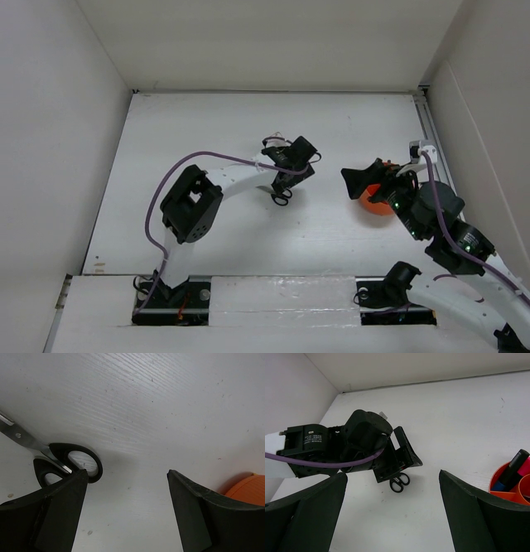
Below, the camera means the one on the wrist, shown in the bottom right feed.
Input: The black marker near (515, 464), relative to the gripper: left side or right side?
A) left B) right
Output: B
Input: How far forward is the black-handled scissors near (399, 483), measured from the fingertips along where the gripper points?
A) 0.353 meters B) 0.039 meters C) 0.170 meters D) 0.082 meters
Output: C
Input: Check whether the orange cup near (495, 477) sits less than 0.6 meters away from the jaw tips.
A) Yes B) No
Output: A
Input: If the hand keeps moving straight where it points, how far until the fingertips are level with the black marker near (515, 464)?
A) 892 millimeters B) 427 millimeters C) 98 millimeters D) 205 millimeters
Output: C
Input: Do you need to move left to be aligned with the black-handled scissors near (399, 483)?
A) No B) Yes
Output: A
